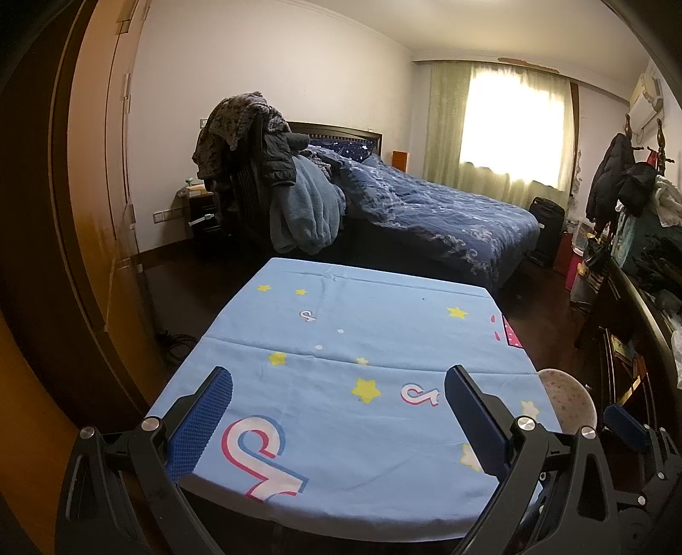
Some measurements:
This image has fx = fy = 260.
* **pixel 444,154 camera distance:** 120 inches.
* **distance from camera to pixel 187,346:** 43 inches.
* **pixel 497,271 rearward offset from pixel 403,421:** 22 inches.
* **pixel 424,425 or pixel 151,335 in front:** Pixel 424,425.
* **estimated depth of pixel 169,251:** 75 inches.
